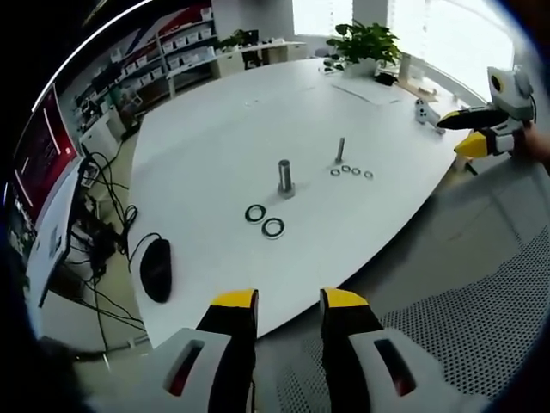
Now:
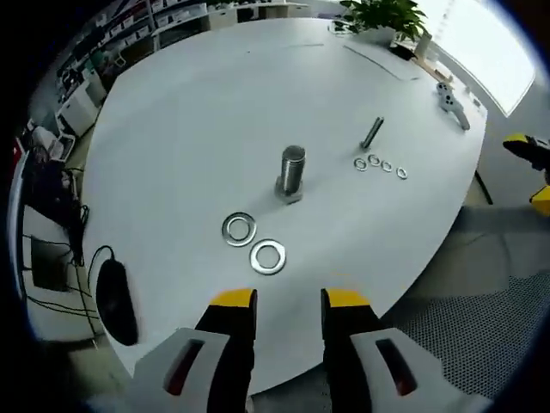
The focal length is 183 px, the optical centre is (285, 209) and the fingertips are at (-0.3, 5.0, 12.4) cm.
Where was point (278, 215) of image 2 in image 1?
[281, 205]
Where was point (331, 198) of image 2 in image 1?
[314, 193]
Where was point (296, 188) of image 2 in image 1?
[289, 187]
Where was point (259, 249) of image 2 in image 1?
[268, 224]
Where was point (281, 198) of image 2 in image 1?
[282, 194]
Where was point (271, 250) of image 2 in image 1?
[276, 224]
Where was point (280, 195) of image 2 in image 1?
[281, 193]
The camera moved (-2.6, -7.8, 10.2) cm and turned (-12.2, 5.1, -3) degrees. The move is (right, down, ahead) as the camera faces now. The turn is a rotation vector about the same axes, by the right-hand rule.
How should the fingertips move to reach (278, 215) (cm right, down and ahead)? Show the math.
Same point in image 1: (281, 205)
Lens distortion: small
With the camera's turn undone = (281, 205) rotated by (12.2, -5.1, 3) degrees = (265, 164)
Disparity in y = 164 − 215 = -51 px
Pixels from centre = 164 − 209 = -45 px
Depth = (focal length × move down − pixels from centre × move ahead) / disparity = (183 × (-7.8) − (-45) × 10.2) / (-51) = (-1427.4 − (-459)) / (-51) = -968.4 / (-51) = 19.0 cm
Right of the camera = (x − centre x) × depth / focal length = (278 − 285) × 19.0 / 183 = -0.7 cm
Down from the camera = (y − centre y) × depth / focal length = (215 − 209) × 19.0 / 183 = 0.6 cm
From the fingertips = (right, down, depth) − fingertips = (-0.7, 0.6, 19.0) − (-0.3, 5.0, 12.4) = (-0.4, -4.4, 6.6) cm
Between the fingers? no
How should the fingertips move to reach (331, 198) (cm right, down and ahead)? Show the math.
Same point in image 1: (314, 193)
Lens distortion: small
With the camera's turn undone = (314, 193) rotated by (12.2, -5.1, 3) degrees = (300, 154)
Disparity in y = 154 − 198 = -44 px
Pixels from centre = 154 − 209 = -55 px
Depth = (focal length × move down − pixels from centre × move ahead) / disparity = (183 × (-7.8) − (-55) × 10.2) / (-44) = (-1427.4 − (-561)) / (-44) = -866.4 / (-44) = 19.7 cm
Right of the camera = (x − centre x) × depth / focal length = (331 − 285) × 19.7 / 183 = 5.0 cm
Down from the camera = (y − centre y) × depth / focal length = (198 − 209) × 19.7 / 183 = -1.2 cm
From the fingertips = (right, down, depth) − fingertips = (5.0, -1.2, 19.7) − (-0.3, 5.0, 12.4) = (5.3, -6.2, 7.3) cm
Between the fingers? no
